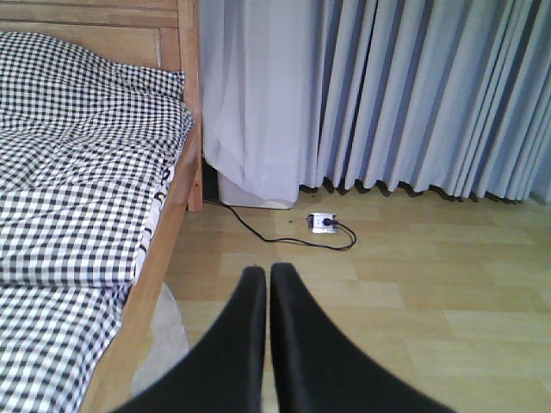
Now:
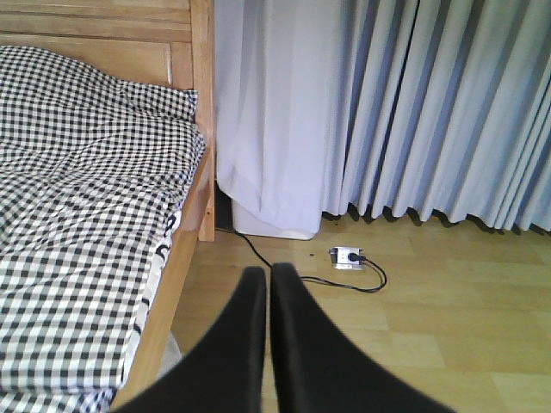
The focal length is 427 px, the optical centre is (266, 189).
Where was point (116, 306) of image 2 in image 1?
[127, 226]
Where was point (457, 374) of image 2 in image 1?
[414, 312]
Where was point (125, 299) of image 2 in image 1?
[133, 222]
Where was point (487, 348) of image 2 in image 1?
[442, 292]
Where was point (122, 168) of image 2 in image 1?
[121, 134]
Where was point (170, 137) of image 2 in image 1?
[162, 110]
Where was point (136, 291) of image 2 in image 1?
[142, 217]
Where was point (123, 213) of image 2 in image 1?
[127, 163]
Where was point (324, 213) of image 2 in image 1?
[302, 186]
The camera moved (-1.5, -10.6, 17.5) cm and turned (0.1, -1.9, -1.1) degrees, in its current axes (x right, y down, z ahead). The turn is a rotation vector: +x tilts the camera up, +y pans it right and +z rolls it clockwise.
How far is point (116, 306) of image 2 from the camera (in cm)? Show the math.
In image 1: (127, 226)
Lens distortion: small
Without the rotation = (127, 226) rotated by (-0.1, 1.9, 1.1) degrees = (142, 224)
Shift in y = 224 − 306 = -82 px
Pixels from centre = 224 − 189 = 35 px
Depth = (focal length × move down − pixels from centre × move ahead) / shift = (427 × (-10.6) − 35 × 17.5) / (-82) = (-4526.2 − 612.5) / (-82) = -5138.7 / (-82) = 62.7 cm
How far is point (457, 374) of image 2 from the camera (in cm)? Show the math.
In image 1: (414, 312)
Lens distortion: small
Without the rotation = (414, 312) rotated by (-0.1, 1.9, 1.1) degrees = (428, 317)
Shift in y = 317 − 374 = -57 px
Pixels from centre = 317 − 189 = 128 px
Depth = (focal length × move down − pixels from centre × move ahead) / shift = (427 × (-10.6) − 128 × 17.5) / (-57) = (-4526.2 − 2240) / (-57) = -6766.2 / (-57) = 118.7 cm
